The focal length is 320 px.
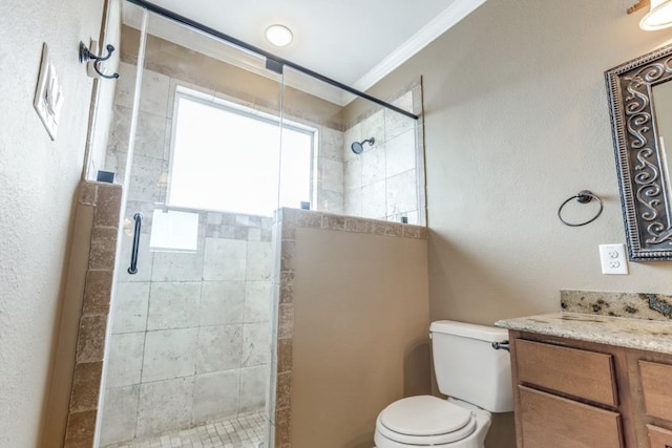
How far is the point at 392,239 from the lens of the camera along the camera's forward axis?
2.02 m

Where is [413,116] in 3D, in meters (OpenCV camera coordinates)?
(0.57, -0.79, 2.34)

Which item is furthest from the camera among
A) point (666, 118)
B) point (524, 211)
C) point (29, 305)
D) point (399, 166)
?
point (399, 166)

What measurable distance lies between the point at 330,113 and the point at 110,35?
1.61 metres

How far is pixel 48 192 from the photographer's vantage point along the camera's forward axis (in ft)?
2.64

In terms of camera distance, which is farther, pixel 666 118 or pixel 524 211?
pixel 524 211

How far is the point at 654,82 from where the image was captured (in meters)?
1.23

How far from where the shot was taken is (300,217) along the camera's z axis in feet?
5.55

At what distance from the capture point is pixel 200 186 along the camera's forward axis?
2.41m

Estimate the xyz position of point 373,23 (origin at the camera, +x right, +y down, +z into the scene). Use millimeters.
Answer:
(267, -1436, 2277)

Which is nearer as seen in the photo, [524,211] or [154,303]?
[524,211]

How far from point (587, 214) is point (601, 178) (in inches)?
6.3

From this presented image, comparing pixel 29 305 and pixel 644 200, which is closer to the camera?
pixel 29 305

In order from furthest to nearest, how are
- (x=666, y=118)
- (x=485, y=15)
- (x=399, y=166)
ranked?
1. (x=399, y=166)
2. (x=485, y=15)
3. (x=666, y=118)

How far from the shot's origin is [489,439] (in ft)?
5.48

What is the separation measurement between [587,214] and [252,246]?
2.10m

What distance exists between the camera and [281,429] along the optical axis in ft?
4.87

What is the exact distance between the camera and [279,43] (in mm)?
2488

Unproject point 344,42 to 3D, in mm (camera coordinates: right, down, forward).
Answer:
(70, -1415, 2477)

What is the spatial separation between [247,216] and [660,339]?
7.64 feet

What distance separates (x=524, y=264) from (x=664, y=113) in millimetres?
795

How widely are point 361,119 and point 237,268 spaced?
1607mm

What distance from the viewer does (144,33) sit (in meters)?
2.02
